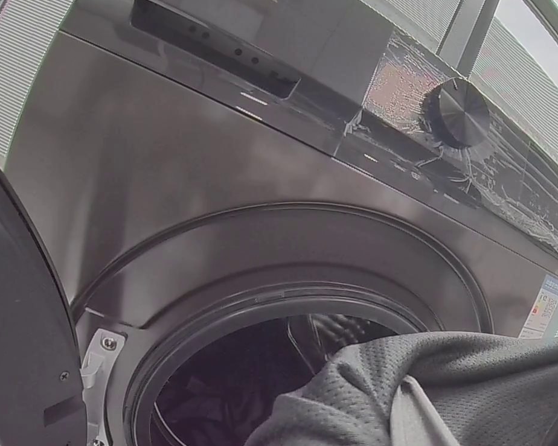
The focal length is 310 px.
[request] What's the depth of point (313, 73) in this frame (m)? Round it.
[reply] 0.19 m
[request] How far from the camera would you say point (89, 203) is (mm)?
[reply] 206 mm
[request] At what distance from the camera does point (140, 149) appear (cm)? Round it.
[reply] 20 cm
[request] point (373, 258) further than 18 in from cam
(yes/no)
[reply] no
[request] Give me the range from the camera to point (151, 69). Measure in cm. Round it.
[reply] 19 cm
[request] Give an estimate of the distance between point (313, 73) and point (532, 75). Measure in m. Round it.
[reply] 1.56 m
